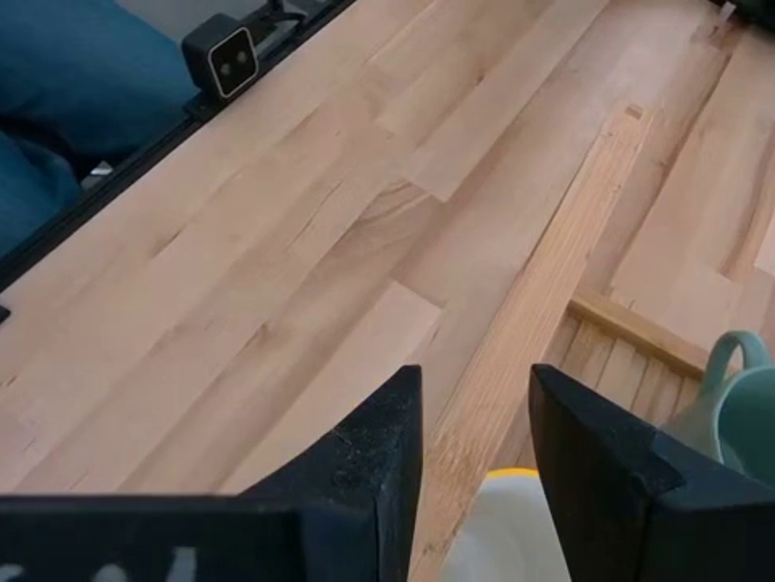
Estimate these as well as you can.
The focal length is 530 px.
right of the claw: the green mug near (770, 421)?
Yes

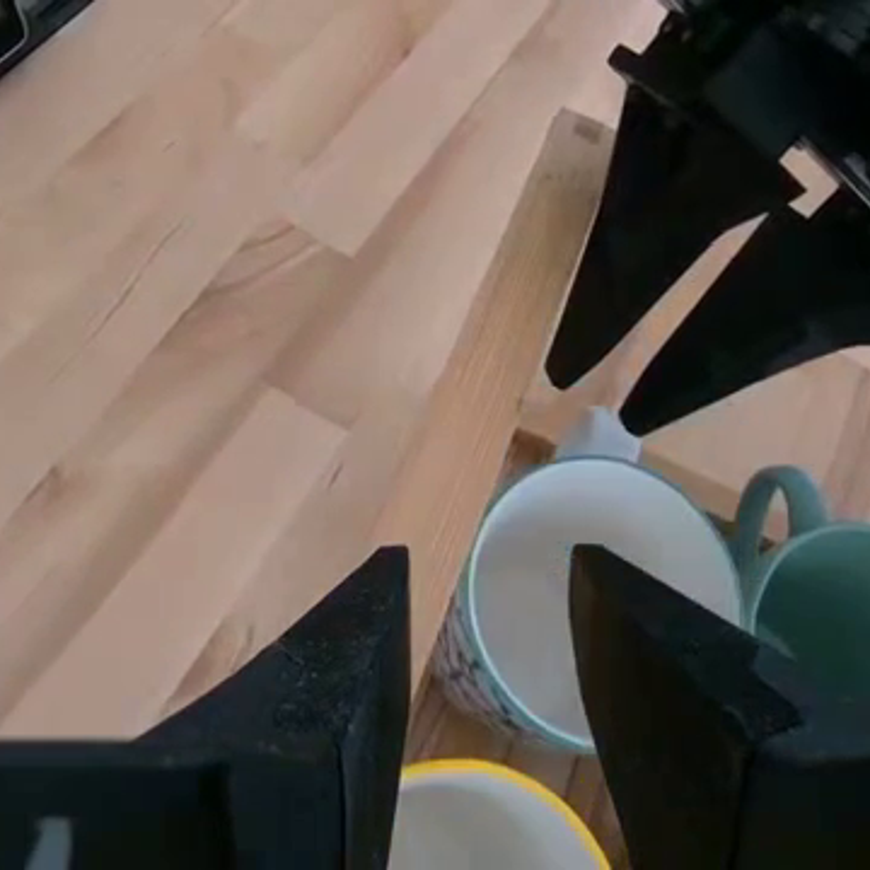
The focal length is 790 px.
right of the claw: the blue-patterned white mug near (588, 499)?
Yes

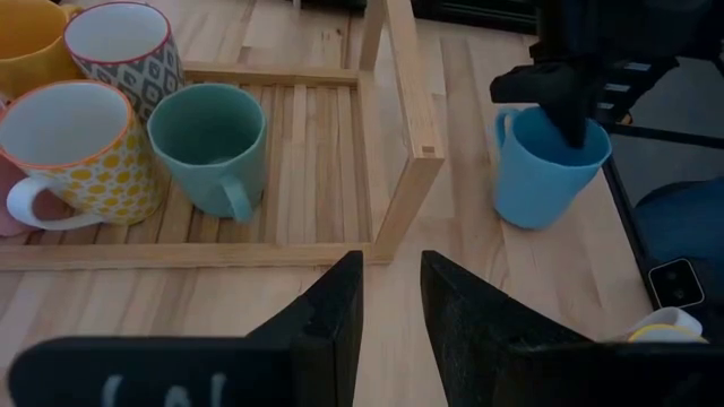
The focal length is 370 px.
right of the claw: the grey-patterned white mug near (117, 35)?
No

